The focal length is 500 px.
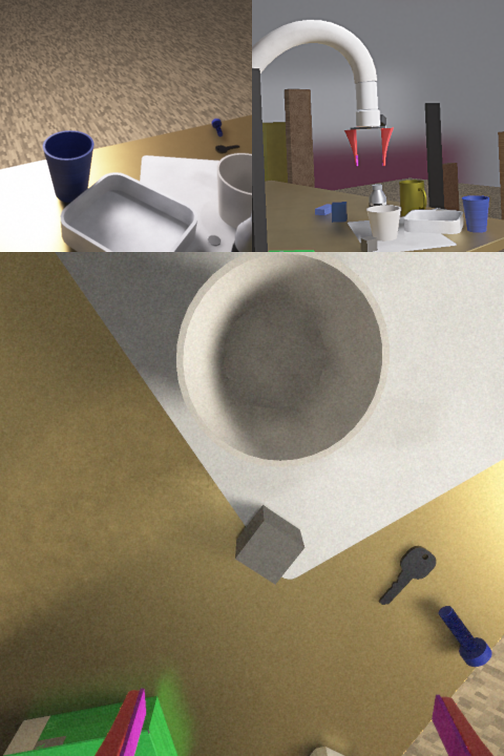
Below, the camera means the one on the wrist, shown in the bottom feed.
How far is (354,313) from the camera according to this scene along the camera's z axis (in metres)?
0.229

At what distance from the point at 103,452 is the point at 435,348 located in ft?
0.677

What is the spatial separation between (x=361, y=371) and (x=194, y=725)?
11.07 inches

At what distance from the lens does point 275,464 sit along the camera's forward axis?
0.231 m

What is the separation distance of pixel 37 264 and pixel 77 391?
71mm

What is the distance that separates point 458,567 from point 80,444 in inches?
10.09

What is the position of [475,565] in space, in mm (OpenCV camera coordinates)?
(148, 40, 334)

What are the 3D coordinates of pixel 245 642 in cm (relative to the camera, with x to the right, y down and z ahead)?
(-0.5, 9.7, 35.3)

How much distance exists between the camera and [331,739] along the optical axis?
0.379 meters

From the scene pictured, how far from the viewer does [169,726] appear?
0.375 meters

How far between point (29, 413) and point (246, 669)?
224 mm

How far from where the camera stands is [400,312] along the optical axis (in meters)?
0.285

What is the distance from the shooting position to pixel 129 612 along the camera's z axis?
345 millimetres

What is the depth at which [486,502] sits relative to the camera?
1.052ft

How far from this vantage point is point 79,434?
0.306m

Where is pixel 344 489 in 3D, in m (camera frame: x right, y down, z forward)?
(0.058, -0.009, 0.317)

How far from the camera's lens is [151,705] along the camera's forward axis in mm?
356
